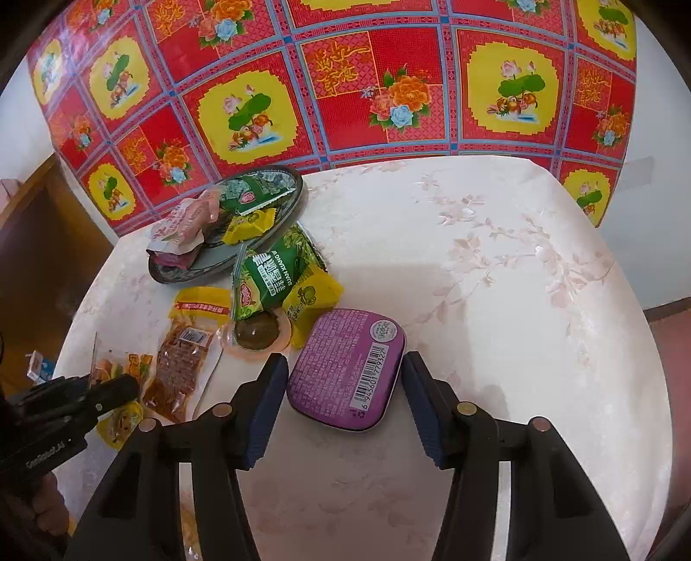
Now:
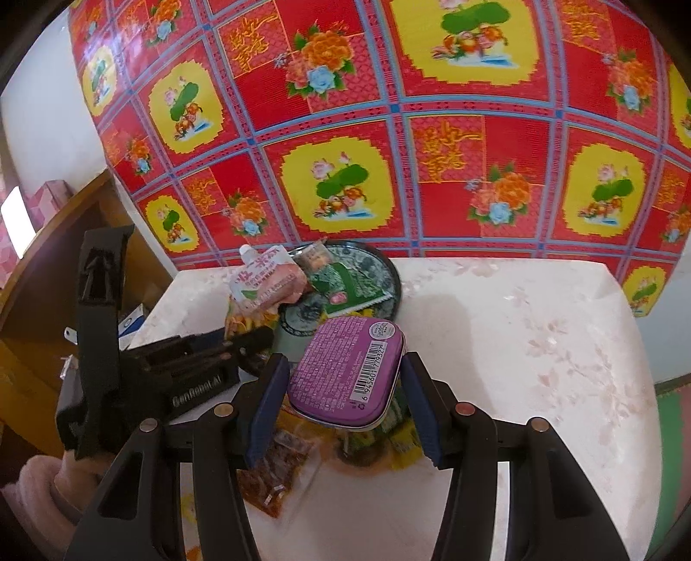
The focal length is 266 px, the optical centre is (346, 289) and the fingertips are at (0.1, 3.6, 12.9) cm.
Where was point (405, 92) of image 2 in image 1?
[295, 24]
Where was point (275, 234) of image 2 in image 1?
[198, 176]
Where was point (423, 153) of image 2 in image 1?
[316, 72]
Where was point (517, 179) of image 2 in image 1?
[412, 81]
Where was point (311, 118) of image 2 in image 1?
[219, 62]
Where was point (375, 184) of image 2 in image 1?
[278, 107]
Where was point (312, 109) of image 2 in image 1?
[220, 54]
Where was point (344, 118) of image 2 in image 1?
[246, 56]
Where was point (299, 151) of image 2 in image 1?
[211, 92]
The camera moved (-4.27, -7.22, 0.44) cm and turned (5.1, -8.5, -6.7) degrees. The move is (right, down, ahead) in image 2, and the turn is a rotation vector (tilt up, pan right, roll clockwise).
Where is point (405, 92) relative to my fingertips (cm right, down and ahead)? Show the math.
In image 1: (295, 24)
Lens distortion: too large to triangulate
Depth ≈ 16.8 cm
Right of the camera ≈ 4.8 cm
Down from the camera ≈ -16.0 cm
From the fingertips = (right, down, depth) - fingertips = (4.8, -16.0, 16.8) - (0.1, 3.6, 12.9) = (4.7, -19.6, 3.9) cm
Between the fingers? no
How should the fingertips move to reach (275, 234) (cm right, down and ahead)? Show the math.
In image 1: (198, 176)
Lens distortion: too large to triangulate
Depth ≈ 32.5 cm
Right of the camera ≈ -9.1 cm
Down from the camera ≈ -7.0 cm
From the fingertips = (right, down, depth) - fingertips = (-9.1, -7.0, 32.5) - (0.1, 3.6, 12.9) = (-9.2, -10.6, 19.6) cm
Between the fingers? no
